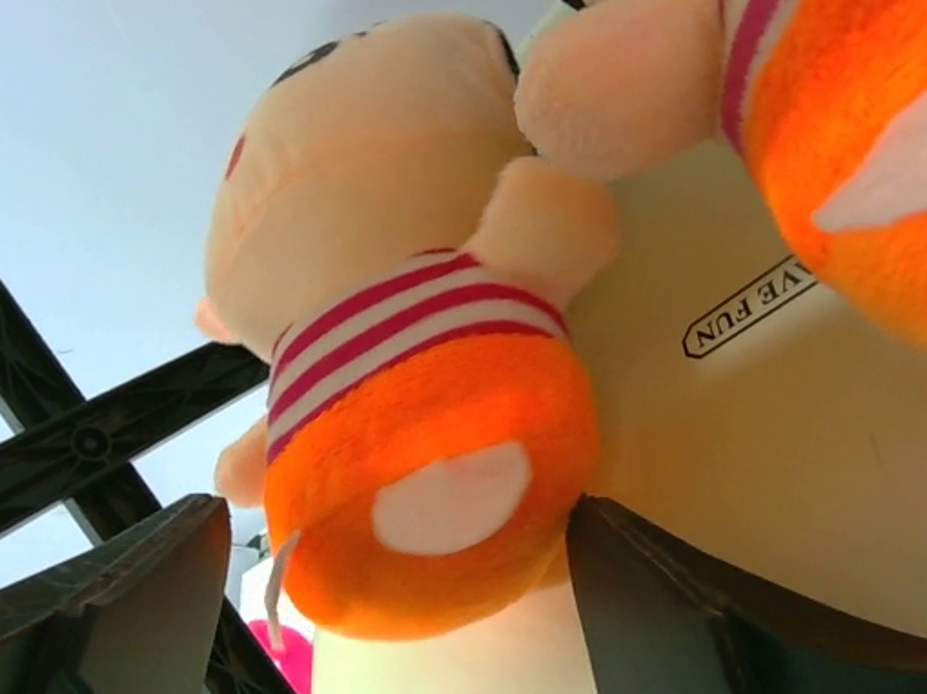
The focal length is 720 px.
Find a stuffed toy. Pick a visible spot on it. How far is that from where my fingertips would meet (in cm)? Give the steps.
Where the fingertips would meet: pixel (384, 501), depth ≈ 14.9 cm
Stuffed toy: pixel (399, 257), depth ≈ 16.1 cm
Ahead = object depth − fingertip depth = 16.1 − 14.9 = 1.2 cm
Right of the fingertips ≈ 0.3 cm
Down from the fingertips ≈ -5.3 cm
Total distance = √(ahead² + right² + down²) = √(1.2² + 0.3² + (-5.3)²) = 5.4 cm
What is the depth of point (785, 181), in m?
0.080
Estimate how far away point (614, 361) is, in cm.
17.6
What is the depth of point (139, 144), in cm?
41.0
